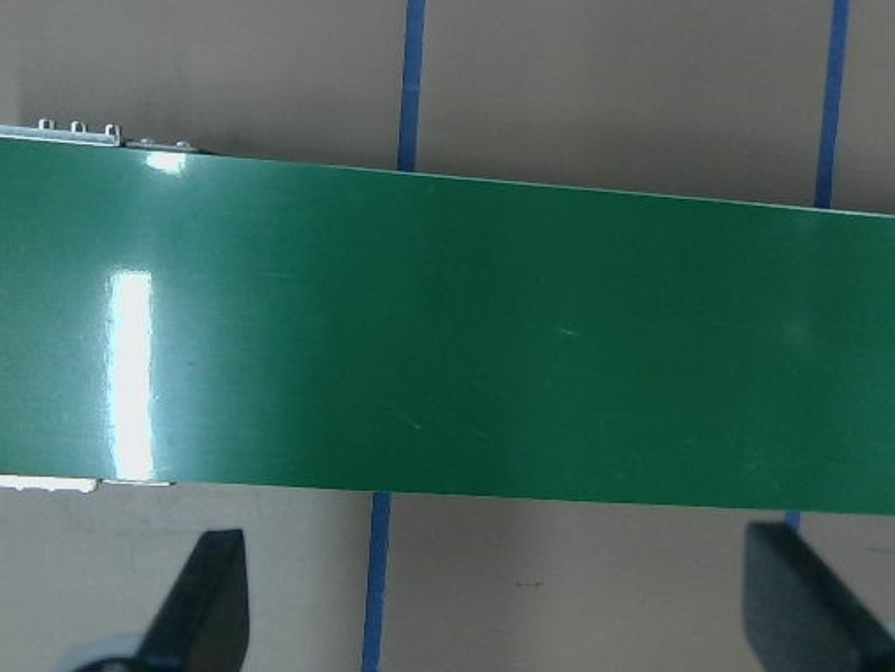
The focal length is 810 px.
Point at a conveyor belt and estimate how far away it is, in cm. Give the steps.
Pixel: (456, 331)
Edge pixels: (449, 492), (473, 180)
Size in the image = sqrt((473 - 449)^2 + (492 - 180)^2) = 313 px
Actual size ≈ 14.6 cm
Depth = focal length * actual size / size in the image = 810 * 14.6 / 313 = 37.8 cm
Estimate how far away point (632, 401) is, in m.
0.390
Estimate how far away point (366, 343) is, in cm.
37.6
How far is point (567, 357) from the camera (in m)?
0.386
